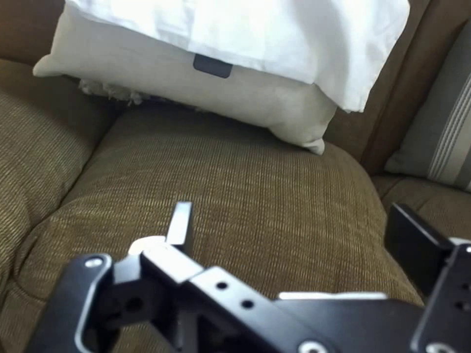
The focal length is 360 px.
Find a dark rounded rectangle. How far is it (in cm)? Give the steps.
Pixel: (213, 66)
Endpoints: (193, 60), (230, 72)
Apparent size = sqrt((230 - 193)^2 + (72 - 60)^2) = 39 px
True size ≈ 4.6 cm
Depth = focal length * true size / apparent size = 360 * 4.6 / 39 = 42.5 cm
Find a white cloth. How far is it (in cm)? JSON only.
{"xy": [257, 29], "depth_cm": 43.3}
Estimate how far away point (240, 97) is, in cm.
49.4
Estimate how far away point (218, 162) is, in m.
0.531
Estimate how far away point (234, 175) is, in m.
0.514
